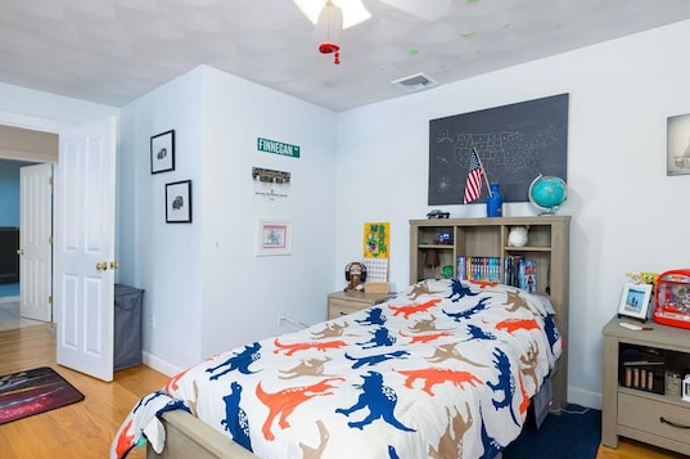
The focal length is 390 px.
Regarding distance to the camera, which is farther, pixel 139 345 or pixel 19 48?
pixel 139 345

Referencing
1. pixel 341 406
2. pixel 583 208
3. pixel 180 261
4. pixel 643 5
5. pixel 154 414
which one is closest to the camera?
pixel 341 406

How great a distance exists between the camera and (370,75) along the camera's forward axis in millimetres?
3113

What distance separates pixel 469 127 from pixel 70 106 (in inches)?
144

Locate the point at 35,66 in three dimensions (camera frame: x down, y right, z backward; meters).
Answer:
(-1.24, -2.36, -2.99)

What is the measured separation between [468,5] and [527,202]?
142 centimetres

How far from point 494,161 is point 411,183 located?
75 centimetres

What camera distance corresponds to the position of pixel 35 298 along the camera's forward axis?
16.8 ft

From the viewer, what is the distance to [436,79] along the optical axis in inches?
125

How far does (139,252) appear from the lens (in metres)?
3.69

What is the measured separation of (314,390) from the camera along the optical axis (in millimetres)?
1332

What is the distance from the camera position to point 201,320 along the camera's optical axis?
2.96 m

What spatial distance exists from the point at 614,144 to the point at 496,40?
103 centimetres

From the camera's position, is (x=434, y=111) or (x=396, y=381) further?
(x=434, y=111)

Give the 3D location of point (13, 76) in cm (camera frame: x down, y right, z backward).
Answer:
(-124, -269, -318)

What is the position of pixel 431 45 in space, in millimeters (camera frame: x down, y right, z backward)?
(-1224, 574, -2612)

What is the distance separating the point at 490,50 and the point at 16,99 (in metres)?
3.90

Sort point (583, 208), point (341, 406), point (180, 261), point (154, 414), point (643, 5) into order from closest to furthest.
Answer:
1. point (341, 406)
2. point (154, 414)
3. point (643, 5)
4. point (583, 208)
5. point (180, 261)

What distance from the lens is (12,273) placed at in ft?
20.2

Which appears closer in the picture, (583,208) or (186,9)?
(186,9)

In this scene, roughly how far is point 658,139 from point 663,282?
0.88 meters

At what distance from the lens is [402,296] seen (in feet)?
9.29

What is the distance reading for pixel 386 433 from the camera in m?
1.10
